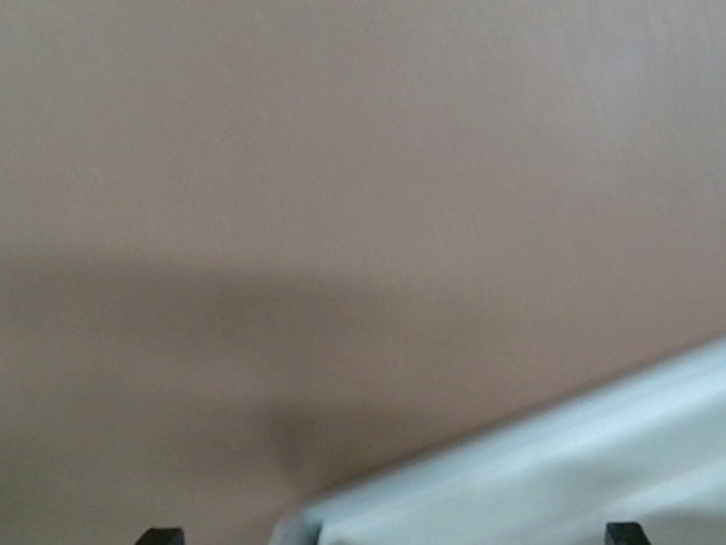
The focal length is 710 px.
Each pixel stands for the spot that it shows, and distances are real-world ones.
From the spot at pixel x=312, y=134 to the spot at pixel x=316, y=202 it is 29 mm.
From the look of it, the spot at pixel x=578, y=219 is 311 mm from the camera.
The spot at pixel x=296, y=498 sits 349 mm from the camera.
The spot at pixel x=316, y=202 lies at roughly 319 mm from the camera.
